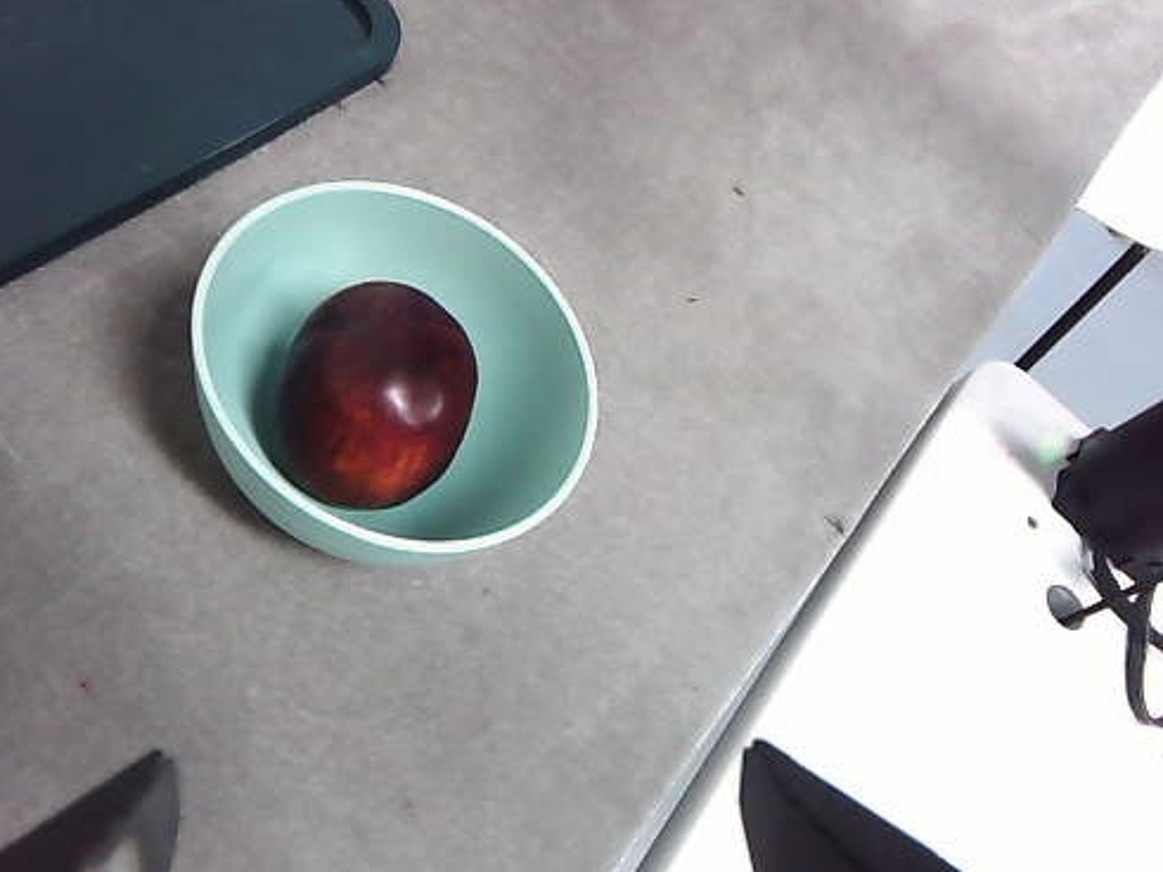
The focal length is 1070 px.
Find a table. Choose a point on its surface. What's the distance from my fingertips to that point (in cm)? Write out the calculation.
Where the fingertips would meet: pixel (471, 776), depth ≈ 12.3 cm
Table: pixel (401, 731), depth ≈ 31.8 cm
Forward = object depth - fingertip depth = 31.8 - 12.3 = 19.5 cm
Right of the fingertips ≈ -1.9 cm
Down from the fingertips ≈ 3.3 cm
Total distance = √(forward² + right² + down²) = √(19.5² + (-1.9)² + 3.3²) = 19.9 cm
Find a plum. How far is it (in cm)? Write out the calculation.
Position in the image: (375, 392)
Edges: (342, 503), (413, 289)
Span in the image = √((413 - 342)² + (503 - 289)²) = 225 px
Actual span ≈ 6.6 cm
Depth = focal length × actual span / span in the image = 1070 × 6.6 / 225 = 31.4 cm
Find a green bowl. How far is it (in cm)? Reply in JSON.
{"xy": [543, 456], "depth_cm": 34.0}
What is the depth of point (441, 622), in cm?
33.9
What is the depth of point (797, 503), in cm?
41.5
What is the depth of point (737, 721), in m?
0.365
